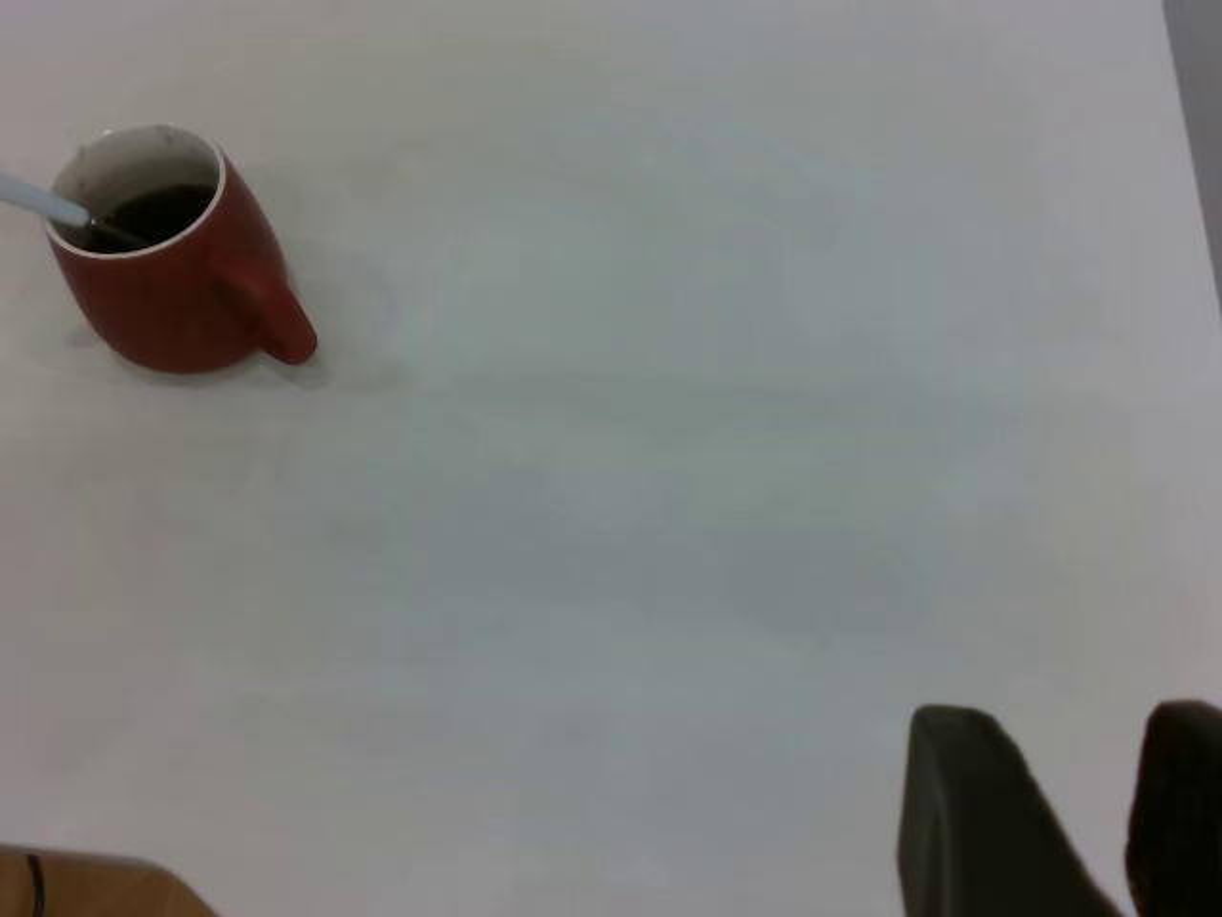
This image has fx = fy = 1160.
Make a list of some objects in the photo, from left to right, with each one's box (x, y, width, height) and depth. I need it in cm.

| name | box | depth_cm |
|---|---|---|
| white spoon | [0, 172, 149, 78] | 52.8 |
| red mug | [46, 124, 271, 250] | 53.0 |

